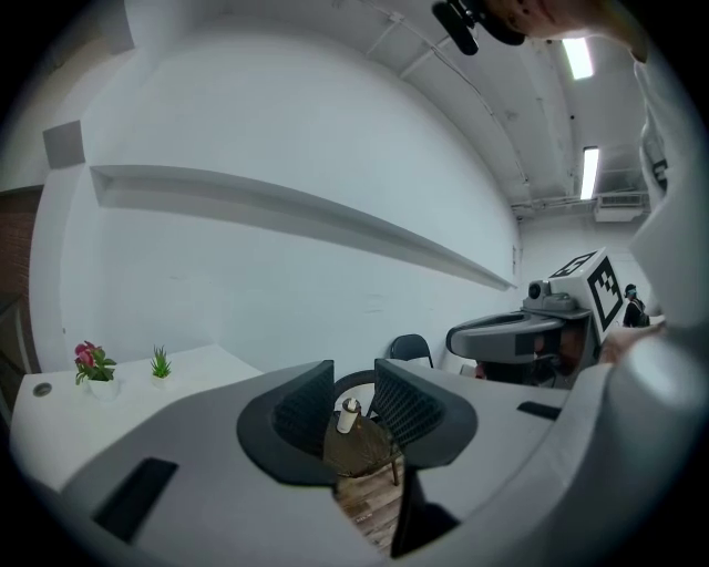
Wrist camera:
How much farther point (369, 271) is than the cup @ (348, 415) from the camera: 0.350 m.
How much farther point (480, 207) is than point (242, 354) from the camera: 0.872 m.
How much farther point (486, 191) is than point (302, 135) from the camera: 1.103 m.
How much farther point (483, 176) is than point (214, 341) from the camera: 1.073 m.
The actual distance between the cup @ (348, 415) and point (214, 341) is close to 0.692 m.
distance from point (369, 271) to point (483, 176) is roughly 2.214 m
